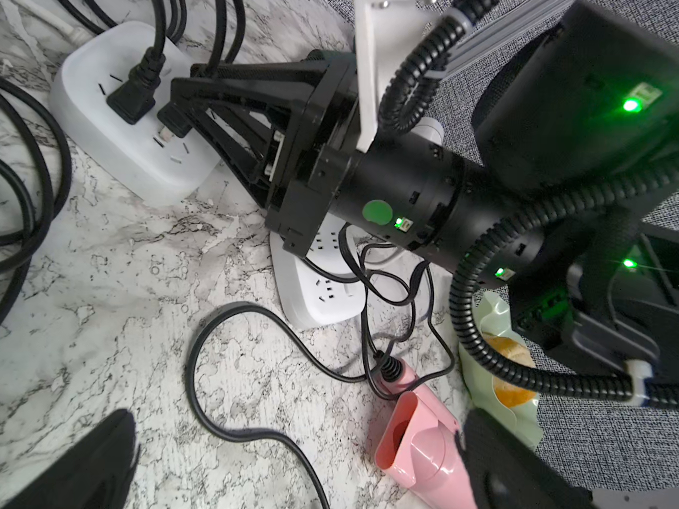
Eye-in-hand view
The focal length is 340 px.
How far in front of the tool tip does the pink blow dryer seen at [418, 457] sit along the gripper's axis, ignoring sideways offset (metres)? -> 0.120
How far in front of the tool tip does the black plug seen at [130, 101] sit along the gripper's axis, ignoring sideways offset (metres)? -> 0.137
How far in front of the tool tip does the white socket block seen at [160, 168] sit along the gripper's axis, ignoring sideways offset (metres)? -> 0.134
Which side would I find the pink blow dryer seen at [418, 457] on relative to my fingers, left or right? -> right
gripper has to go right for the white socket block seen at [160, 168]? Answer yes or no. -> no
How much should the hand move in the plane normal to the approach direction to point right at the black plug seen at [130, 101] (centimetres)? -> left by 9.1, up by 6.5
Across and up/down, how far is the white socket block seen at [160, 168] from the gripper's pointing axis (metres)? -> left by 0.079, up by 0.030
